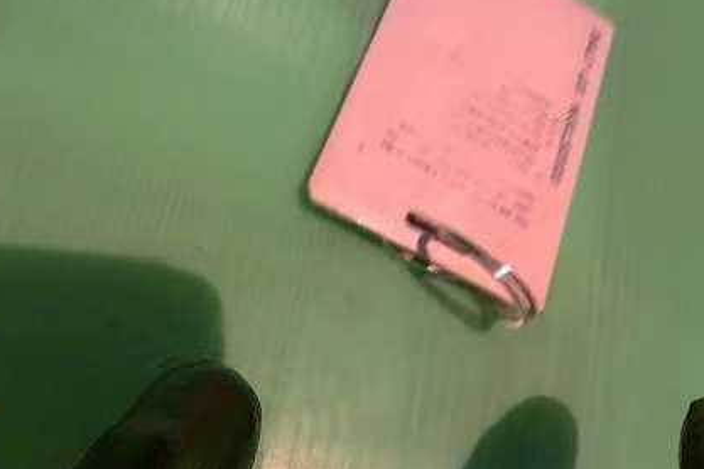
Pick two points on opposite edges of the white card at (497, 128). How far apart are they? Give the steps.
Physical size ≈ 5.0 cm
Endpoints: (360, 66), (580, 166)
Apparent size = √((580 − 360)² + (166 − 66)²) = 242 px
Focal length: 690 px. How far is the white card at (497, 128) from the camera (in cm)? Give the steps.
Depth = focal length × physical size ÷ apparent size = 690 × 5.0 ÷ 242 = 14.3 cm
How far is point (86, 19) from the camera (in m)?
0.11
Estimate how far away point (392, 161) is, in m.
0.13
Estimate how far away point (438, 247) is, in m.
0.13
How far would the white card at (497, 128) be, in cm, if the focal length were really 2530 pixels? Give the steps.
Depth = focal length × physical size ÷ apparent size = 2530 × 5.0 ÷ 242 = 52.3 cm
